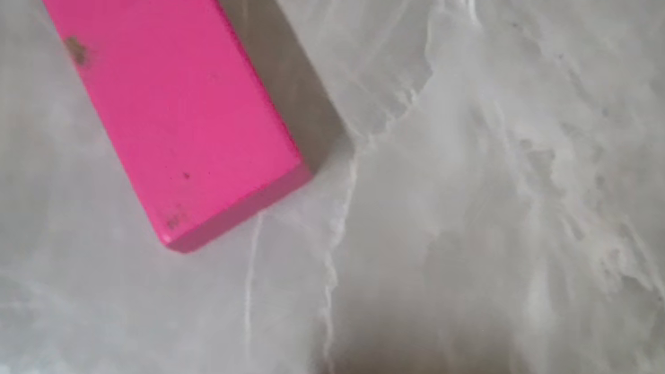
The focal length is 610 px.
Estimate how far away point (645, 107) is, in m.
0.120
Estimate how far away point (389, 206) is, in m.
0.119
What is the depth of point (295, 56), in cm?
12.4
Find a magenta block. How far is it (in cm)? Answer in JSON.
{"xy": [209, 156], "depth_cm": 10.6}
